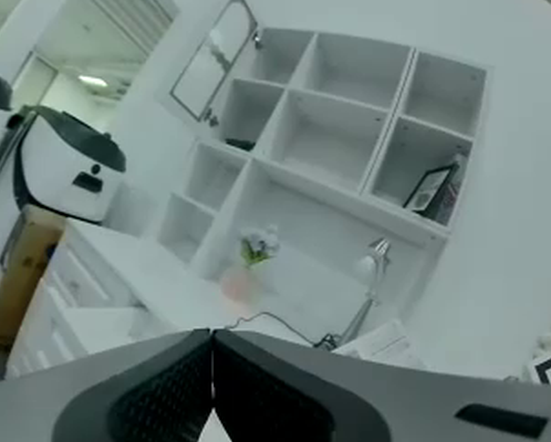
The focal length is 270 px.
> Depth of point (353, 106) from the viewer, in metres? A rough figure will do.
About 0.94 metres from the camera.
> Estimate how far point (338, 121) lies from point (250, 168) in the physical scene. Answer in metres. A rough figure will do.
About 0.41 metres, straight-line.
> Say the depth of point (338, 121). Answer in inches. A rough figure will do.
About 43 inches.
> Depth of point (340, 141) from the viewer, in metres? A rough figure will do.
About 1.15 metres from the camera.
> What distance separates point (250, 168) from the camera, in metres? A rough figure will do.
It's roughly 1.01 metres from the lens.
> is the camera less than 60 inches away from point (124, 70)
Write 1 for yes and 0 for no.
0
